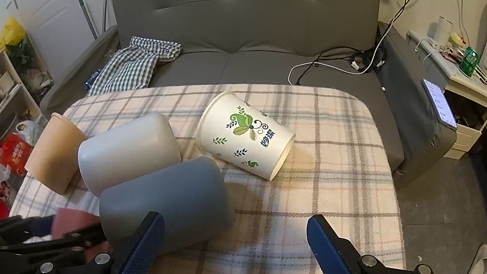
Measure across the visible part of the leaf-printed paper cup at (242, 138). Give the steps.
Actual size: about 5.6 cm
Edge pixels: (230, 162), (258, 110)
Apparent size = sqrt((258 - 230)^2 + (162 - 110)^2) = 59 px
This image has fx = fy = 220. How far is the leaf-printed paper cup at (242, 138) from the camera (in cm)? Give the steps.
Depth = focal length * actual size / apparent size = 220 * 5.6 / 59 = 20.9 cm
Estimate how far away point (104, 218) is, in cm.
13.9
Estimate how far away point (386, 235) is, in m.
0.169
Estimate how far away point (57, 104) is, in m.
0.631
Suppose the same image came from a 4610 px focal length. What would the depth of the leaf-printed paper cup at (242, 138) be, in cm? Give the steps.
Depth = focal length * actual size / apparent size = 4610 * 5.6 / 59 = 437.6 cm
